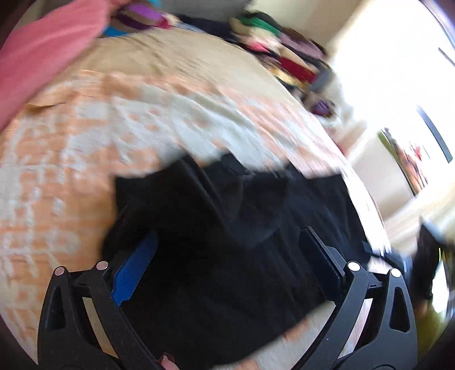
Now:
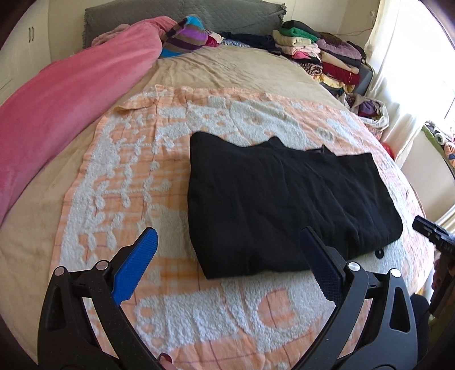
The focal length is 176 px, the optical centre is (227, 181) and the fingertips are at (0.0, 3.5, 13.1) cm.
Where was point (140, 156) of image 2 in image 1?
[43, 187]
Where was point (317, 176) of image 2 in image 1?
[285, 212]
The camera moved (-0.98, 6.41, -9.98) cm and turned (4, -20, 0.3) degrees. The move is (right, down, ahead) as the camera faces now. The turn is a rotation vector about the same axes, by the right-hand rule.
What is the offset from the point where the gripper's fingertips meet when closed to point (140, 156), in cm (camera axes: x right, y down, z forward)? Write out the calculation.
Match in image 1: (43, 187)
Lens distortion: too large to triangulate
Estimated depth ≈ 28.2 cm
Right of the camera ≈ -15.3 cm
Down from the camera ≈ -4.5 cm
From the fingertips = (right, down, depth) - fingertips = (-15.3, -4.5, 28.2) - (0.0, 3.5, 13.1) = (-15.3, -8.0, 15.1) cm
Between the fingers? no
